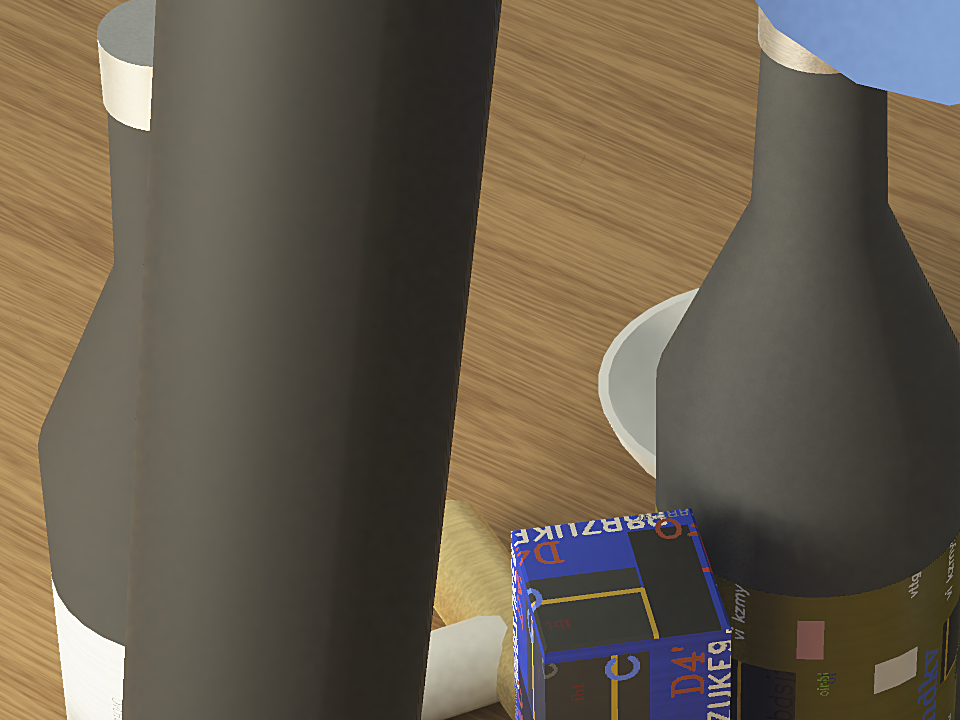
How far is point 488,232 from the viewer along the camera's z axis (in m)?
1.395

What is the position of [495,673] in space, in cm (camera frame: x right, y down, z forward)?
(0.4, 8.8, 119.5)

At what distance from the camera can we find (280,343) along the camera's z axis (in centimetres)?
75.2

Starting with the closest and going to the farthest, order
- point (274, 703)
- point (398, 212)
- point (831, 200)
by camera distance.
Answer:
point (398, 212) → point (274, 703) → point (831, 200)

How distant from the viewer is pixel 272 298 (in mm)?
746

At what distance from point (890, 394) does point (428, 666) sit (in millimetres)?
238

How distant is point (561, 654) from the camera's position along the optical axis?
0.962 meters

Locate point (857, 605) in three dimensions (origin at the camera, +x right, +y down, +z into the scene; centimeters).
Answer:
(9.0, 5.9, 101.9)

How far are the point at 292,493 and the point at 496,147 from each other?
2.186 feet

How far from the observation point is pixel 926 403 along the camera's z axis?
1.000 metres

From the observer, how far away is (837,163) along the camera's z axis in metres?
0.968

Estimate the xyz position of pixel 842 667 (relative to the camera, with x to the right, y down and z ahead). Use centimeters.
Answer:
(8.7, 7.4, 103.0)

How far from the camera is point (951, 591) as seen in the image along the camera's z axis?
1.041 meters

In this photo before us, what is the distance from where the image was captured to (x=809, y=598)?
1.016 m

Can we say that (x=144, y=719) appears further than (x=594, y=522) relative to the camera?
No

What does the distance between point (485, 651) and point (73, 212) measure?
11.23 inches

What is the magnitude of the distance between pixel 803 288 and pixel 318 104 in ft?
0.938

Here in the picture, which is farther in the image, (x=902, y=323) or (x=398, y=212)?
(x=902, y=323)

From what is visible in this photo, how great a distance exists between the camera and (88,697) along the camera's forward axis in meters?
1.029

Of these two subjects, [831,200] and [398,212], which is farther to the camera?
[831,200]

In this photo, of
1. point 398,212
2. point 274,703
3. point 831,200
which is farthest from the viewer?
point 831,200

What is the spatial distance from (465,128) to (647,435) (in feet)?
1.827

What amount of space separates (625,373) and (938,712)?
25.8 cm
